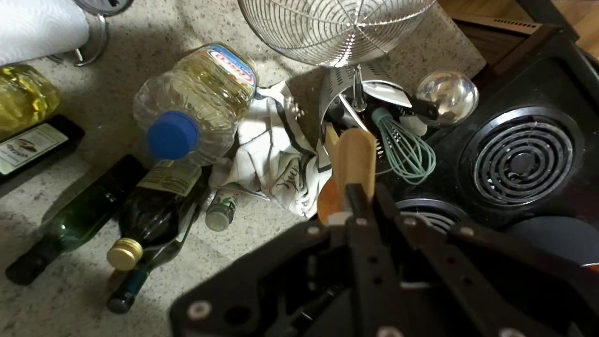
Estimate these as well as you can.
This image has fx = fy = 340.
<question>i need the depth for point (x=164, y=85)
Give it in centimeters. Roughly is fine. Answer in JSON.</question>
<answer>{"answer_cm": 33}</answer>
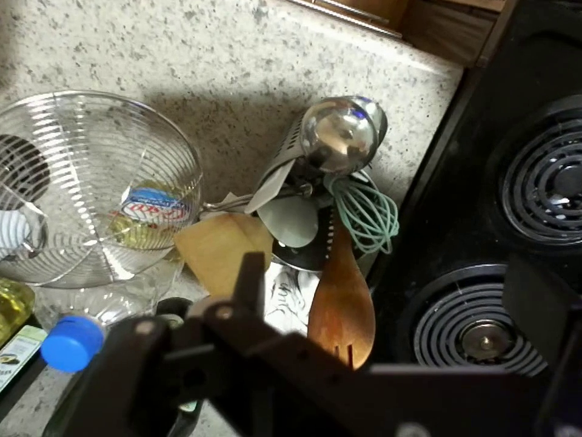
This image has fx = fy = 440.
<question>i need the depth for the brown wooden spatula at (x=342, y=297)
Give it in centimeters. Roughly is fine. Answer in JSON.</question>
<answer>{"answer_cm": 38}</answer>
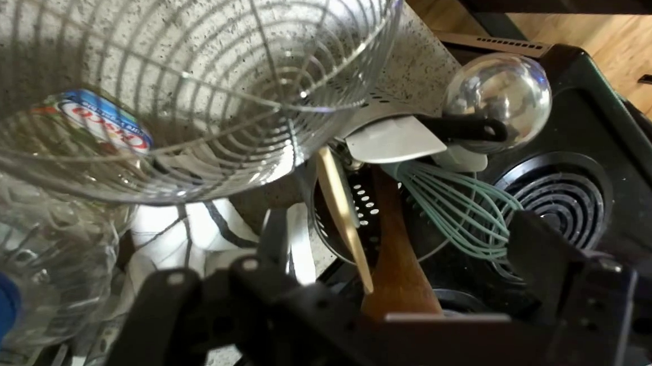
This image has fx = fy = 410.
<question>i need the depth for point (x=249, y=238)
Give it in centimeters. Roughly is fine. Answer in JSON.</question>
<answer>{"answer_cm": 45}</answer>
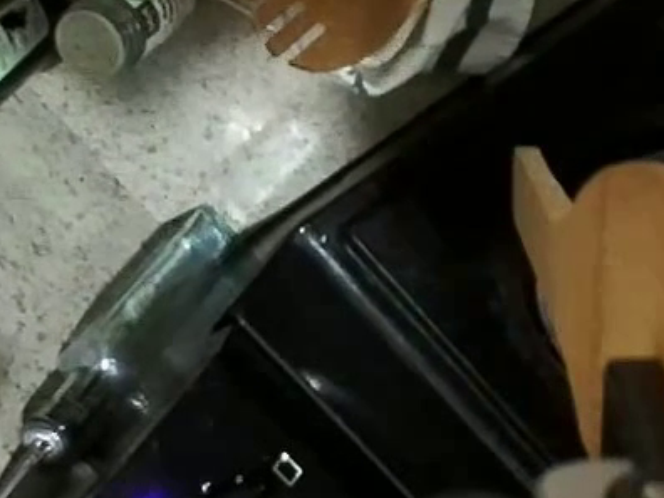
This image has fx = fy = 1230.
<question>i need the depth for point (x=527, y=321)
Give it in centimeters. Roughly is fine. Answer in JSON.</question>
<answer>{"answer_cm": 75}</answer>
